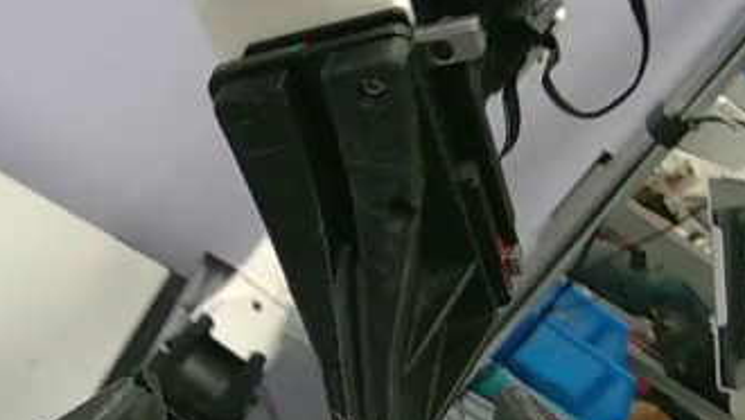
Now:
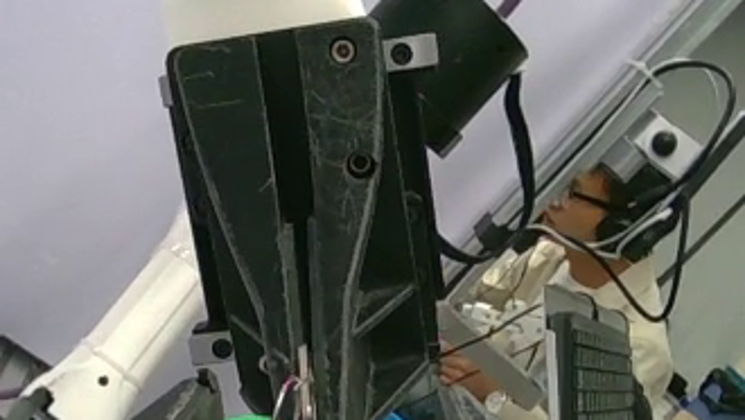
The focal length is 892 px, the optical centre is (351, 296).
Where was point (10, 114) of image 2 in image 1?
[189, 51]
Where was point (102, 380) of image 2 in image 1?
[256, 306]
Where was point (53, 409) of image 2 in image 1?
[214, 333]
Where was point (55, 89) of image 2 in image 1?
hidden
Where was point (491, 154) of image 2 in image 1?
[661, 40]
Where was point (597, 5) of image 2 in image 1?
out of view
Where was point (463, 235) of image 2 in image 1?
[636, 128]
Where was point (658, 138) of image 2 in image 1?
out of view
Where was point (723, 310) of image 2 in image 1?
out of view
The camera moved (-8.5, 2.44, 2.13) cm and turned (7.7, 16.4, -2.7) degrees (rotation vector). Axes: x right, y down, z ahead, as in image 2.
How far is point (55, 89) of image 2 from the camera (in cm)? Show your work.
Match in image 1: hidden, so can't triangulate
Depth by eye ≈ 78.4 cm
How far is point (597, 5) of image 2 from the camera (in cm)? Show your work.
Match in image 1: out of view, so can't triangulate
Depth by eye ≈ 80.0 cm
